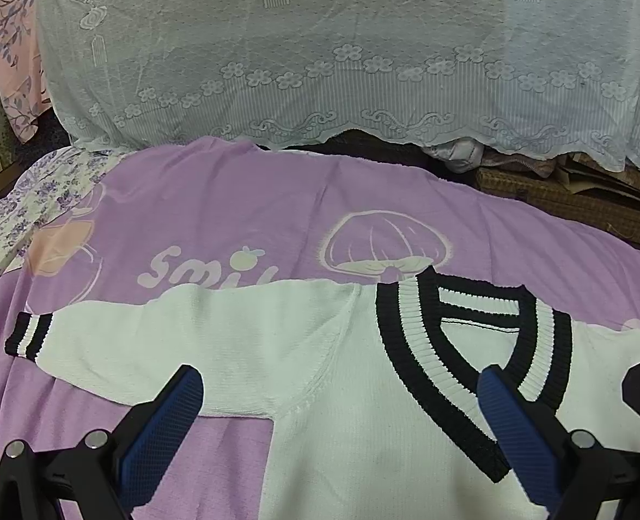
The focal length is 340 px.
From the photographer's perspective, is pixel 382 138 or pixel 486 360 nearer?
pixel 486 360

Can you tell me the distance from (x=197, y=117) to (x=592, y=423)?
2.710 ft

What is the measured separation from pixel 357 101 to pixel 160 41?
448mm

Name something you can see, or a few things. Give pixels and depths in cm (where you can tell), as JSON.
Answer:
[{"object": "white lace cover", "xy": [371, 44]}, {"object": "black-and-white striped V-neck", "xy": [474, 354], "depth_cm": 28.5}, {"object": "small white knit sweater", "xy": [343, 408], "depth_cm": 24.6}, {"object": "purple sheet", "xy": [213, 212], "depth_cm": 45.1}]

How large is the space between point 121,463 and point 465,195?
1.632ft

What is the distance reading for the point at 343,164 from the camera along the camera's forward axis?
0.551m

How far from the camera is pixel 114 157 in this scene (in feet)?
2.185

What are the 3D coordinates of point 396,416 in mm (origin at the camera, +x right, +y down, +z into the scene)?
(60, 124, 239)

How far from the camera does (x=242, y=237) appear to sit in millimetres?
411

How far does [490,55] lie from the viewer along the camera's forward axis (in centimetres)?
44.4

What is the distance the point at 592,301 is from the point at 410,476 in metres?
0.314

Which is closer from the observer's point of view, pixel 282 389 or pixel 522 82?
pixel 282 389

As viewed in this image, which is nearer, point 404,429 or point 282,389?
point 404,429

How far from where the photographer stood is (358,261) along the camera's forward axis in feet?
1.310

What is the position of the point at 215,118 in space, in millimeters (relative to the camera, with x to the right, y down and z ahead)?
(-227, -304, 653)

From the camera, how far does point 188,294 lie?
0.312 meters

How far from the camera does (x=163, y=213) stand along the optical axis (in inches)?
18.29

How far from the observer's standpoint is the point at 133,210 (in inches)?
19.11
